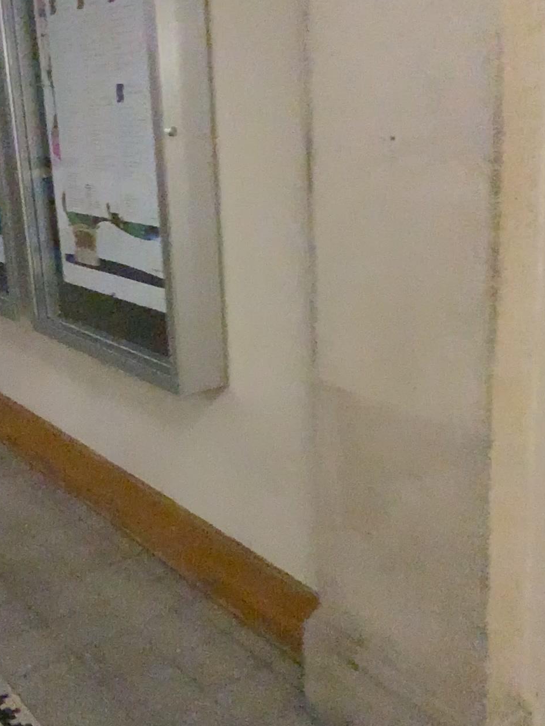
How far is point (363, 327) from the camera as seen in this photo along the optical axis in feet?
6.52

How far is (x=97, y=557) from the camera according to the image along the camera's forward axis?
10.6 ft

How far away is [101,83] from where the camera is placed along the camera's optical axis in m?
2.84

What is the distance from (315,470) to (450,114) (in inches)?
38.1

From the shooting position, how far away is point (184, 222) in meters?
2.50

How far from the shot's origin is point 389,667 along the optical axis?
6.97ft

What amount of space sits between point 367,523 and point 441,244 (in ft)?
2.29

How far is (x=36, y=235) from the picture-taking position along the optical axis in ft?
11.0

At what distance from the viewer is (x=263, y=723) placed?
236cm

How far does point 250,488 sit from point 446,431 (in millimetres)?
1003

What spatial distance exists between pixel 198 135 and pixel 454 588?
1.34m

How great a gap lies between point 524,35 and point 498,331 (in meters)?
0.52

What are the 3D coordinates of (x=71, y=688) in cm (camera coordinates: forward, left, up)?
(251, 54, -88)

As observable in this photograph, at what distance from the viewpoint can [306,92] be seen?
2150mm

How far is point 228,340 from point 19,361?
1.76 m

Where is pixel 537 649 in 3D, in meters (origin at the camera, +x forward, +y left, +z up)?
(1.91, -0.54, -0.59)

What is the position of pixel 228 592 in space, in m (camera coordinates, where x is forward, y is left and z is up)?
(2.87, 0.14, -0.71)

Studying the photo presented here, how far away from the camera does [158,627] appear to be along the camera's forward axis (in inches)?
110
